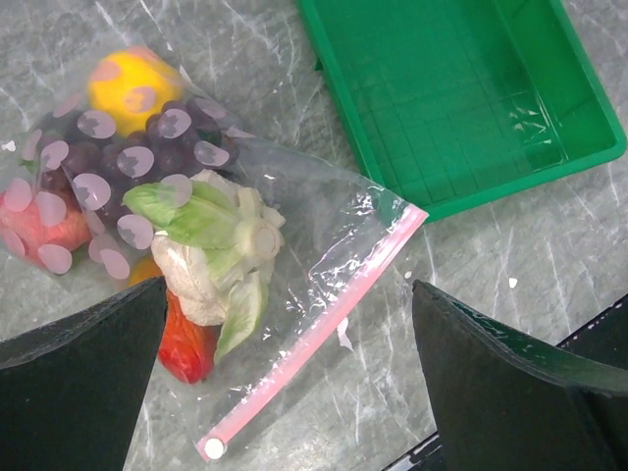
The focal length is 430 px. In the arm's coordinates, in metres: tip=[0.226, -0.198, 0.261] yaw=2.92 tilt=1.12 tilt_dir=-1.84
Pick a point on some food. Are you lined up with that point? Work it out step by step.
Food: at (205, 226)
Going straight down, the gripper lands at: (268, 317)
Gap right in the picture ≈ -0.049 m
Gap up in the picture ≈ 0.058 m
Picture right, in the arm's axes = (cos(yaw), sin(yaw)) = (cos(2.92), sin(2.92)) = (-0.976, 0.220)
Picture up, in the arm's axes = (-sin(yaw), cos(yaw)) = (-0.220, -0.976)
Move = gap right · picture right + gap up · picture up = -0.049 · (-0.976, 0.220) + 0.058 · (-0.220, -0.976) = (0.035, -0.067) m
New position = tip + move = (0.226, -0.198) + (0.035, -0.067) = (0.261, -0.265) m
Distance to move = √(0.035² + (-0.067)²) = 0.076 m
Lined up (within 0.02 m)? 0.076 ≥ 0.02, so no
